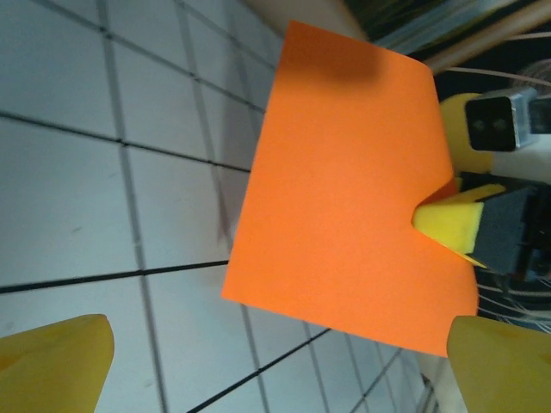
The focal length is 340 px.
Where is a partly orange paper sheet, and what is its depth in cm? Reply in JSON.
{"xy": [330, 253], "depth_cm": 23.0}
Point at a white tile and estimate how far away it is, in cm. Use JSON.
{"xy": [54, 77], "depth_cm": 22.8}
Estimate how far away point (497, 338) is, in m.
0.076
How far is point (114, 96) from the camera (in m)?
0.264
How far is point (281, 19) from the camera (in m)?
0.629
